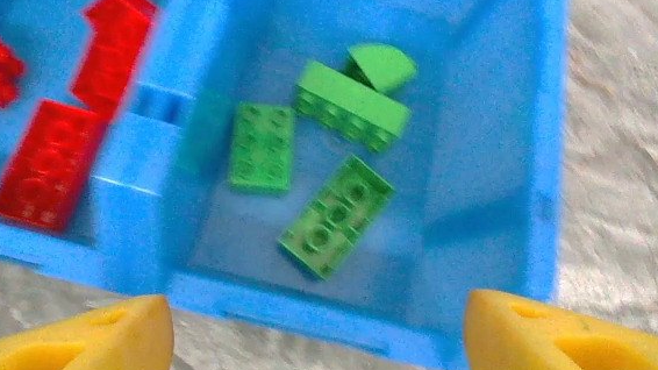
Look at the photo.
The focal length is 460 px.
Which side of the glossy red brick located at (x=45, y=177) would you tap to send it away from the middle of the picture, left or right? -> right
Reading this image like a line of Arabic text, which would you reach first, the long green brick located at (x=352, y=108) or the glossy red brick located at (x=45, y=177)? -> the long green brick
